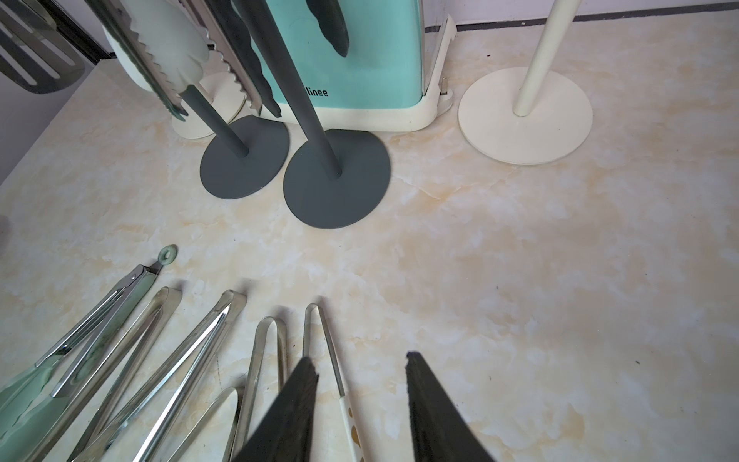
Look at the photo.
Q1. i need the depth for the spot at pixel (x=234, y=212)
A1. 34.3 cm

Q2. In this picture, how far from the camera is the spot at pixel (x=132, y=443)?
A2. 25.5 cm

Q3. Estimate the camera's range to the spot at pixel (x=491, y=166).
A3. 29.0 cm

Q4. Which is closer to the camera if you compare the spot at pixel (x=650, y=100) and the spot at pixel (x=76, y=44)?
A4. the spot at pixel (x=650, y=100)

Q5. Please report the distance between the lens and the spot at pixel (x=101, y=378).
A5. 28.7 cm

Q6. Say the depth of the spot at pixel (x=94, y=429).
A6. 26.6 cm

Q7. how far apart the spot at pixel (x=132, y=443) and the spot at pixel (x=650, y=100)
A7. 63.0 cm

